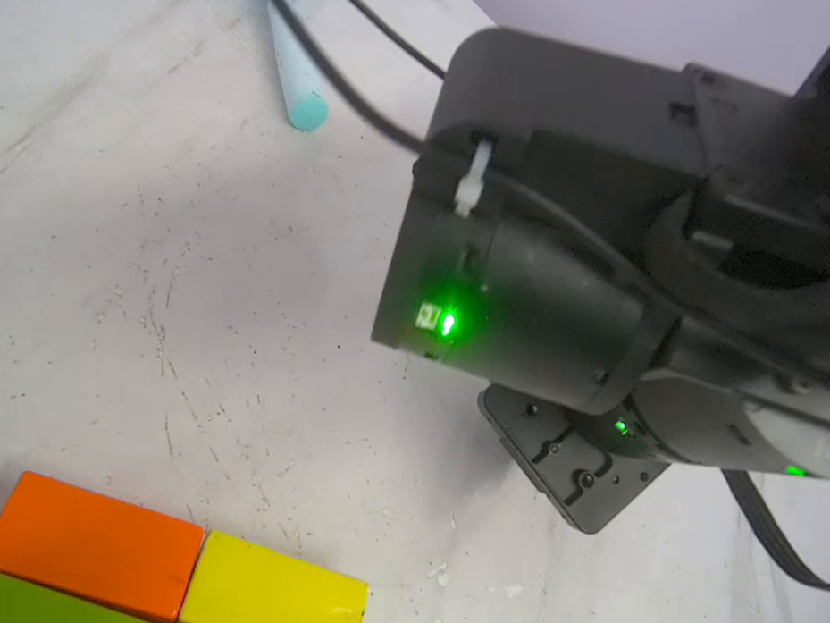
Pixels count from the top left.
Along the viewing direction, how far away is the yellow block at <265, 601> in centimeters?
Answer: around 20.2 centimeters
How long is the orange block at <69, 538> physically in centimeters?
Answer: around 5.9 centimeters
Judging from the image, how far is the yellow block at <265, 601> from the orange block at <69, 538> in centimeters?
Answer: around 6.5 centimeters
